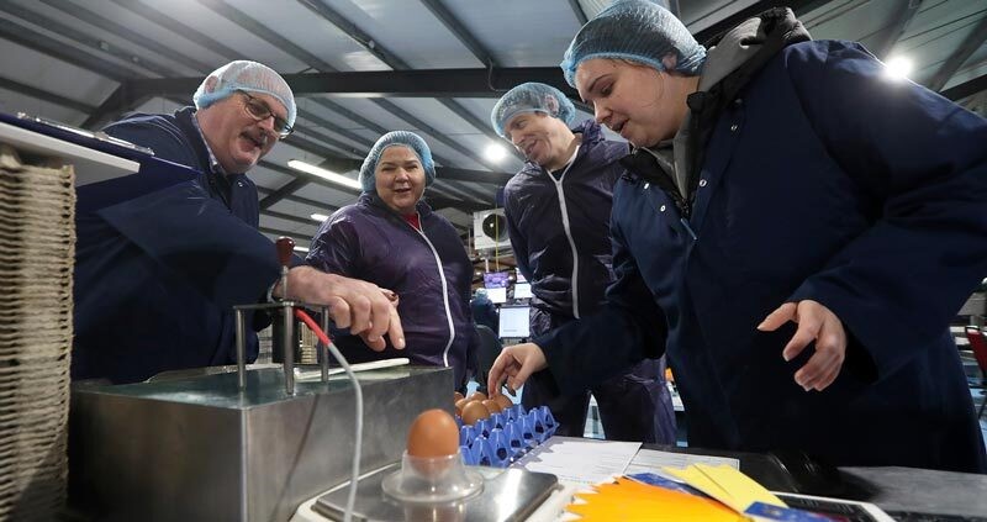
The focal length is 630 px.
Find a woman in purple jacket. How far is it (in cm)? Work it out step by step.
Position in the image: (402, 257)
Opposite edges: (375, 143), (454, 385)
Size in the image = √((454 − 375)² + (385 − 143)²) = 255 px
True size ≈ 82.9 cm
Depth = focal length × true size ÷ size in the image = 630 × 82.9 ÷ 255 = 204.8 cm
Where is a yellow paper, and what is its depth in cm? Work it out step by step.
Position in the image: (726, 485)
Opposite edges: (665, 468), (785, 506)
Size in the image = √((785 − 665)² + (506 − 468)²) = 126 px
True size ≈ 14.4 cm
Depth = focal length × true size ÷ size in the image = 630 × 14.4 ÷ 126 = 72.0 cm
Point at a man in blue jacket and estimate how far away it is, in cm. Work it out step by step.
Position in the image: (571, 256)
Opposite edges: (529, 83), (618, 438)
Size in the image = √((618 − 529)² + (438 − 83)²) = 366 px
True size ≈ 113.1 cm
Depth = focal length × true size ÷ size in the image = 630 × 113.1 ÷ 366 = 194.7 cm
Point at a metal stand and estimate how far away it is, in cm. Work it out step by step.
Position in the image: (284, 339)
Opposite edges: (237, 339), (328, 347)
Size in the image = √((328 − 237)² + (347 − 339)²) = 91 px
True size ≈ 10.9 cm
Depth = focal length × true size ÷ size in the image = 630 × 10.9 ÷ 91 = 75.5 cm
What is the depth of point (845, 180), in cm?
102.0
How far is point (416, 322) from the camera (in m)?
1.966
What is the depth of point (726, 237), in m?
1.071
